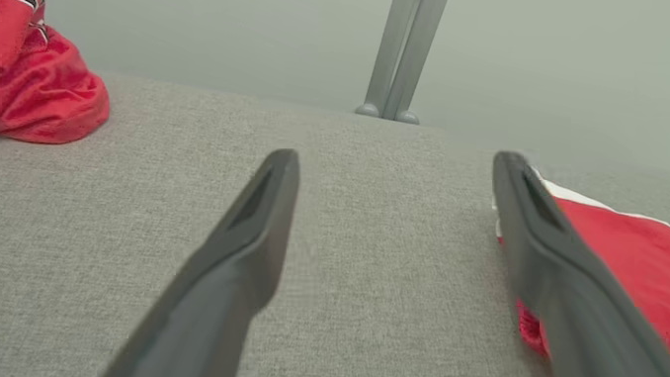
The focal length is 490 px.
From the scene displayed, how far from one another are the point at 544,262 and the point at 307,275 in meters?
0.204

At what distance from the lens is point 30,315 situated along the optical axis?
225 mm

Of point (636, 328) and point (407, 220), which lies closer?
point (636, 328)

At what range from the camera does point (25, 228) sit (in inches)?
10.23

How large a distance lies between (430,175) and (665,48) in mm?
609

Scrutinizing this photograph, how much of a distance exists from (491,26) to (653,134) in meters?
0.391

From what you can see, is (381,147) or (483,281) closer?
(483,281)

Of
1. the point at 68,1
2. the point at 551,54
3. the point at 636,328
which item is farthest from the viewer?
the point at 551,54

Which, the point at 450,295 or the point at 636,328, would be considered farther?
the point at 450,295

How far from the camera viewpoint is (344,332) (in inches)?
9.74

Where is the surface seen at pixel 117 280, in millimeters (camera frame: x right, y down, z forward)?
(-104, 44, 246)

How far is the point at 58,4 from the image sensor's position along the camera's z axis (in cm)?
65.8

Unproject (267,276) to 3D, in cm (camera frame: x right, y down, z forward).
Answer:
(-1.1, 1.5, 8.6)

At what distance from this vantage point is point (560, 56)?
0.722 metres

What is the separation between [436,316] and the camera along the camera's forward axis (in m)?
0.266

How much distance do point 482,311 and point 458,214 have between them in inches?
3.40

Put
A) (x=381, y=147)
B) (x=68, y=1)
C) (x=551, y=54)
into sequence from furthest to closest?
(x=551, y=54), (x=68, y=1), (x=381, y=147)

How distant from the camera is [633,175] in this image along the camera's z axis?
1.592ft

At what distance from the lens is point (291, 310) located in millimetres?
253

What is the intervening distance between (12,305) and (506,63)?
0.694 meters

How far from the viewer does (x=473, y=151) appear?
0.445 meters

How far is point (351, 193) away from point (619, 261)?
0.567 ft

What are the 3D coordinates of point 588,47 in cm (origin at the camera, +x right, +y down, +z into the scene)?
(40.3, -22.2, 71.2)
